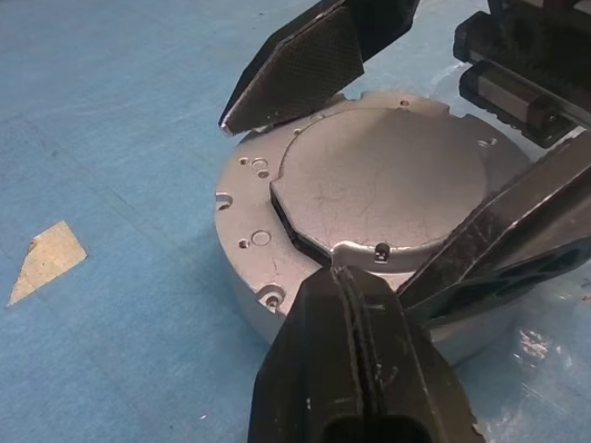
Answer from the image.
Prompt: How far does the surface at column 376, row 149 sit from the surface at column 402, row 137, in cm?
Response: Straight line: 0.9 centimeters.

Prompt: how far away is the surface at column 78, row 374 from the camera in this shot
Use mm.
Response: About 129 millimeters.

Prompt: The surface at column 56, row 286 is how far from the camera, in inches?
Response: It's about 6.0 inches away.

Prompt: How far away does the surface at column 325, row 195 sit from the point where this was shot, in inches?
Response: Somewhere near 4.5 inches.

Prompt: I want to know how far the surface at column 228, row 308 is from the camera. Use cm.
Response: Close to 14.4 centimeters.

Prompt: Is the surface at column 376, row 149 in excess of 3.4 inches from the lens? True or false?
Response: true

